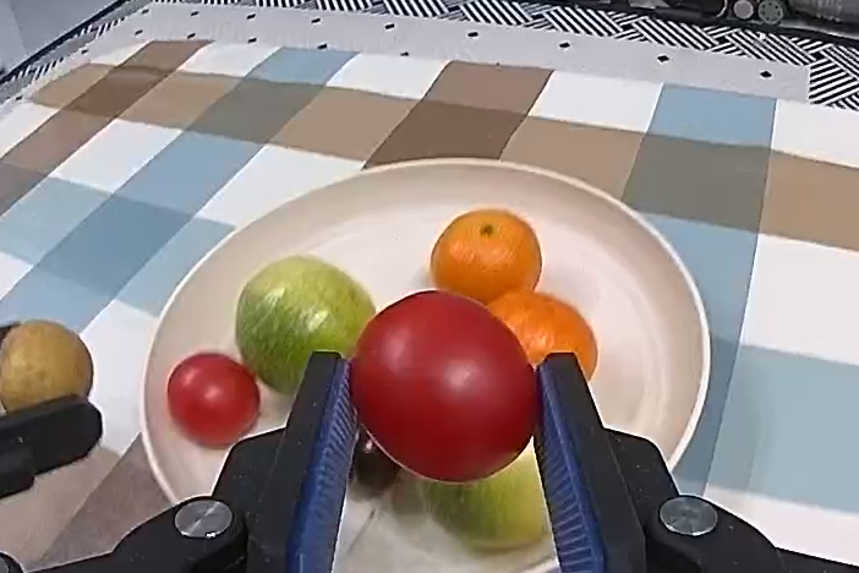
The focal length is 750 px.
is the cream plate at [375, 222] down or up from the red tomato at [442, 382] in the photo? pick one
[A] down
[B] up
B
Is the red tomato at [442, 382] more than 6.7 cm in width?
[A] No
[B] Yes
A
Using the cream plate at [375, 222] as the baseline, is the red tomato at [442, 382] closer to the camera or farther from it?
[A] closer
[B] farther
A
